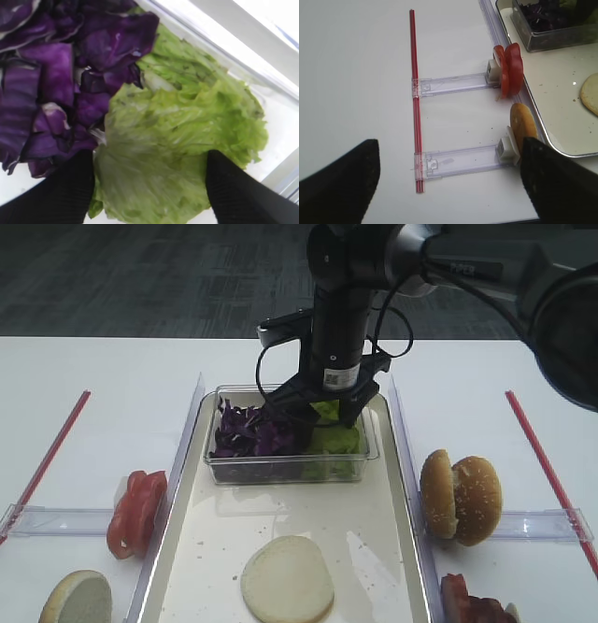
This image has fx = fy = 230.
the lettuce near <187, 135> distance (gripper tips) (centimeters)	2.6
